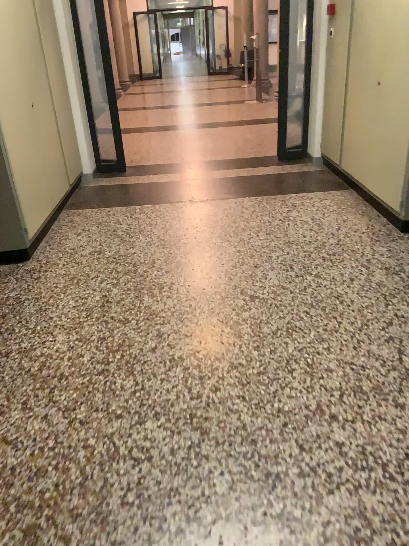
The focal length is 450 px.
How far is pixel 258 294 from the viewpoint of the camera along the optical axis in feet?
8.65

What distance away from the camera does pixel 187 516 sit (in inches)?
56.8

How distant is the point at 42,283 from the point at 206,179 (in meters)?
2.31

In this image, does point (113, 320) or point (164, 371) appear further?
point (113, 320)

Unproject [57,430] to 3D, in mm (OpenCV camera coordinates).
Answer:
(-577, 647, 1789)

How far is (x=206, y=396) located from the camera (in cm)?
192

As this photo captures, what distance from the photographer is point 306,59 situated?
4840 millimetres

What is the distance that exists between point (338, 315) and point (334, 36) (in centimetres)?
300

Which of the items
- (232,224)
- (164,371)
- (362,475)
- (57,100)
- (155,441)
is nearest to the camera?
(362,475)

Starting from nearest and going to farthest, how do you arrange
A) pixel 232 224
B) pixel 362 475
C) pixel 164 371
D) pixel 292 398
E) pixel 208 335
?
pixel 362 475
pixel 292 398
pixel 164 371
pixel 208 335
pixel 232 224

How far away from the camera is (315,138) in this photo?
4.92m

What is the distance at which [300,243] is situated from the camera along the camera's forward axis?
322 centimetres

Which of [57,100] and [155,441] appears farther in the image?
[57,100]

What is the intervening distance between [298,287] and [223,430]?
3.80ft

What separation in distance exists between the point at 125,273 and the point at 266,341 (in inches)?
45.1

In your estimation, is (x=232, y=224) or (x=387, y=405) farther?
(x=232, y=224)

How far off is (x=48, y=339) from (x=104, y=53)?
3.55 metres

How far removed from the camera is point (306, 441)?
5.50ft

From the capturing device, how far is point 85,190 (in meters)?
4.61

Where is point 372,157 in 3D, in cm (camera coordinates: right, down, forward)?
(133, -86, 355)

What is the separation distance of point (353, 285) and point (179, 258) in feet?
3.81

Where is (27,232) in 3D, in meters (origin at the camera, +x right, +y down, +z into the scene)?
(-1.23, -0.24, 3.16)

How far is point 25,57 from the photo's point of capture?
10.6 ft
